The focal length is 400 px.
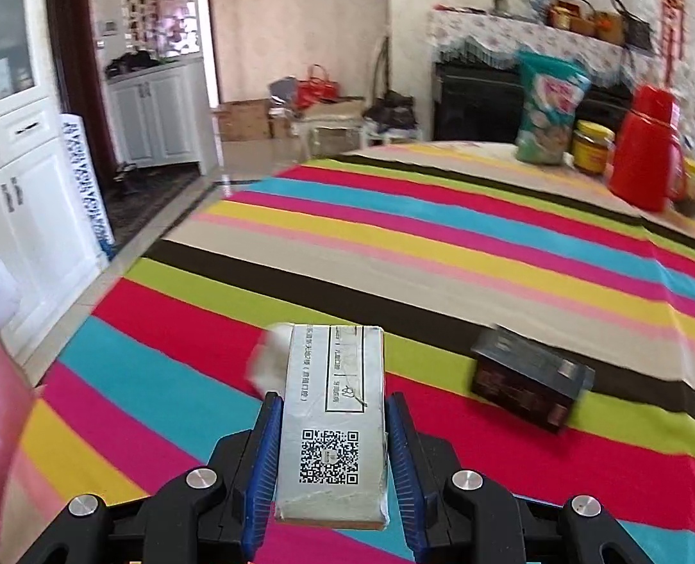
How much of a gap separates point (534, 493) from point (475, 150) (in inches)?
28.82

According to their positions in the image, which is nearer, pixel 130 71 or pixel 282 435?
pixel 282 435

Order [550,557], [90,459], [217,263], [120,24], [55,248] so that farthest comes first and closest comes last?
1. [120,24]
2. [55,248]
3. [217,263]
4. [90,459]
5. [550,557]

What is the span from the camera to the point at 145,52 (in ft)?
8.49

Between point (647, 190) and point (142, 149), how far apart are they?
3437mm

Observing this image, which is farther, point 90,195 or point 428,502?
point 90,195

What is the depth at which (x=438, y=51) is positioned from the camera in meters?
1.99

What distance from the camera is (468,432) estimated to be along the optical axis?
0.25 meters

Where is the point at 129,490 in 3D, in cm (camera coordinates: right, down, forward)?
(-14.6, 13.8, 20.9)

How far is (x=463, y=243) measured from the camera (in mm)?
462

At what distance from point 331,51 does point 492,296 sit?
3.96m

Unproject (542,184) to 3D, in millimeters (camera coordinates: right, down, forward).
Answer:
(347, -178, 633)

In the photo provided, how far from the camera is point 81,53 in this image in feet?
7.33

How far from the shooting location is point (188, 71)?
2.56 metres

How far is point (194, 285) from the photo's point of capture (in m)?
0.40

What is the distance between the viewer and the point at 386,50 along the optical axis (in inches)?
96.78

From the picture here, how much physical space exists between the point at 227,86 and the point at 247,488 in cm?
454.3

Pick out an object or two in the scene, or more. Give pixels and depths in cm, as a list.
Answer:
- red thermos jug (644, 154): 54.9 cm
- striped multicoloured cloth (525, 244): 46.4 cm
- QR code (329, 458): 10.6 cm
- black rectangular box (528, 379): 24.2 cm
- green snack bag (551, 109): 65.8 cm
